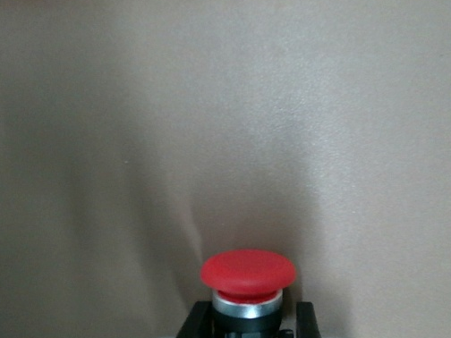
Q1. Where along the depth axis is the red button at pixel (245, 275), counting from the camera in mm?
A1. ~134 mm

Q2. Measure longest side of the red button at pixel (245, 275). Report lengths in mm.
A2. ~38 mm

